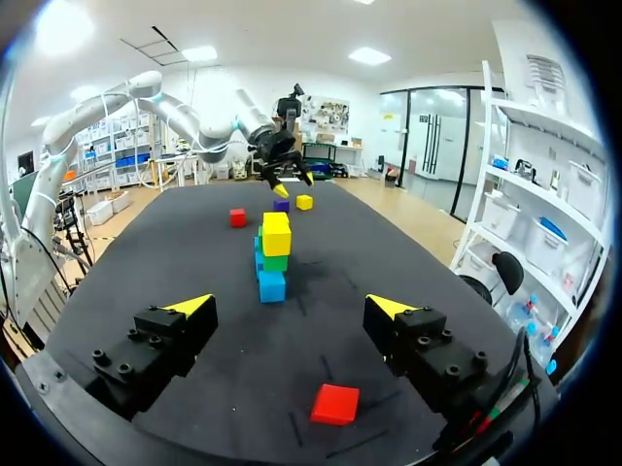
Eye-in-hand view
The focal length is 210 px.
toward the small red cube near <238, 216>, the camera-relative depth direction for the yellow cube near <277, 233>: farther
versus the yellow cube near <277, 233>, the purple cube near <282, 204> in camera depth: farther
